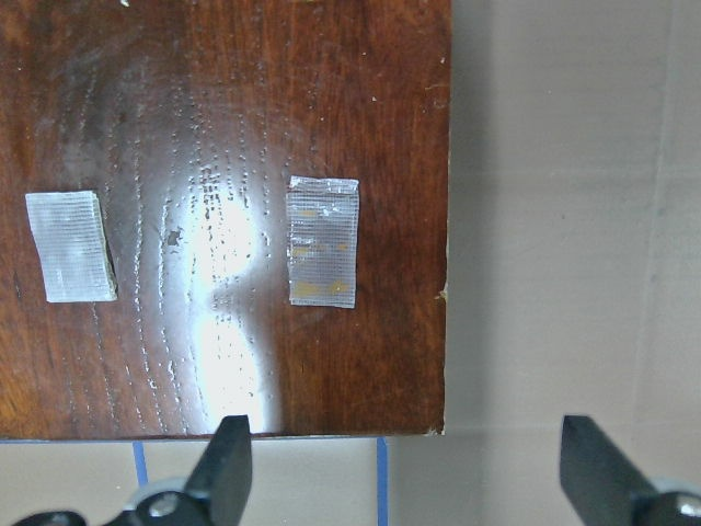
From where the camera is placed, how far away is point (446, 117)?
0.224 metres

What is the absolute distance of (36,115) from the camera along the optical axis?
0.225 m

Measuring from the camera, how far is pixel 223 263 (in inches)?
9.44

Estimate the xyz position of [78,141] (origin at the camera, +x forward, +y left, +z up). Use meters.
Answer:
(0.228, 0.125, 0.054)

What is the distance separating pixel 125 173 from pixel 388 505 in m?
0.425

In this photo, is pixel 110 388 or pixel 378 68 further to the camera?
pixel 110 388

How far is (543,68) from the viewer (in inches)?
16.18

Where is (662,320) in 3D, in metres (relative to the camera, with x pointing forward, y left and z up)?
(0.470, -0.278, -0.054)

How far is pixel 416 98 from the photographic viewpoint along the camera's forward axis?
22.2 centimetres

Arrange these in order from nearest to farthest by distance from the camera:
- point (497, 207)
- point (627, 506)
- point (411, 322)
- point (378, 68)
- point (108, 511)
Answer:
point (627, 506)
point (378, 68)
point (411, 322)
point (497, 207)
point (108, 511)

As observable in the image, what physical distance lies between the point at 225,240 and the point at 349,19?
0.111m

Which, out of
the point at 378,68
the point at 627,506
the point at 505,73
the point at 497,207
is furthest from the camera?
the point at 497,207

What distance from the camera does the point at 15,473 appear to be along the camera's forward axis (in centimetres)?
51.2

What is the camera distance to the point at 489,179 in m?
0.434

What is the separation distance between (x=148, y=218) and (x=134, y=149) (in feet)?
0.103

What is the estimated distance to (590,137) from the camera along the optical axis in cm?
42.4

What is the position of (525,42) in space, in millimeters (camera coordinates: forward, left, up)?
(406, -132, 175)

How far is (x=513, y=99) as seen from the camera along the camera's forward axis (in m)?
0.417

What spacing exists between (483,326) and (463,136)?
0.170 m

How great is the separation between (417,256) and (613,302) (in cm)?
30.6

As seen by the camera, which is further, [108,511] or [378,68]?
[108,511]

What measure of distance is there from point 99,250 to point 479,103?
0.310m

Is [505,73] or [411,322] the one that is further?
[505,73]
